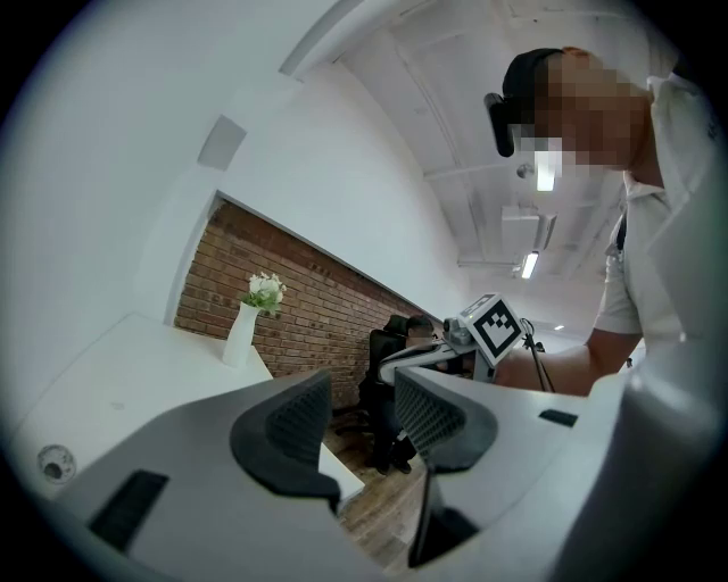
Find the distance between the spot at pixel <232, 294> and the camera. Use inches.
about 31.6 inches
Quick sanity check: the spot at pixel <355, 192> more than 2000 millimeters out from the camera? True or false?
false
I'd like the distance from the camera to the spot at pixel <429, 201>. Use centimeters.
about 211.3 centimeters
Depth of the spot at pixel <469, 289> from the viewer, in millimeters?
about 4349 millimeters
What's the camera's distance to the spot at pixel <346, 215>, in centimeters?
about 113.3 centimeters
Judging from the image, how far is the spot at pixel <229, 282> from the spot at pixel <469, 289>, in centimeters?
about 513.3 centimeters
